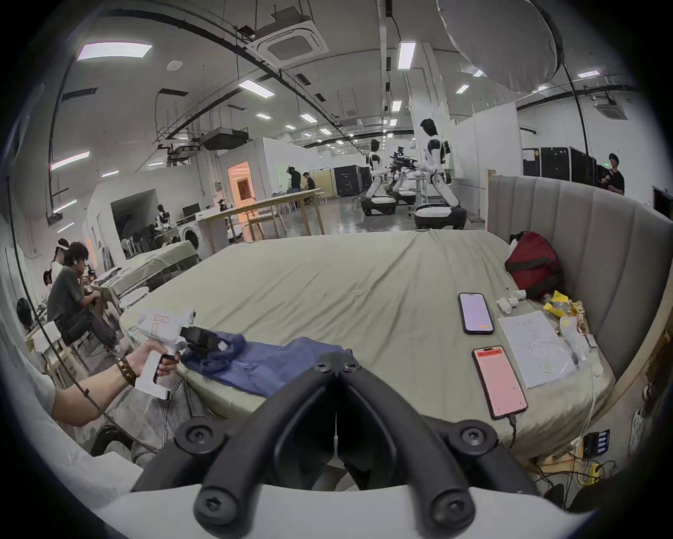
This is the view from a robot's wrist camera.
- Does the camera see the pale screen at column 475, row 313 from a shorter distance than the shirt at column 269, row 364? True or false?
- false
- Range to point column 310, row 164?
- 7.821 m
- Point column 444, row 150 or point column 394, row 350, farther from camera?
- point column 444, row 150
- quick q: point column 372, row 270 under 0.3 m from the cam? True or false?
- false
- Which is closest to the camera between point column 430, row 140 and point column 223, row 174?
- point column 430, row 140
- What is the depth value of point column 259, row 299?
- 0.673 m
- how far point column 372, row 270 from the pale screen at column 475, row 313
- 0.413 m
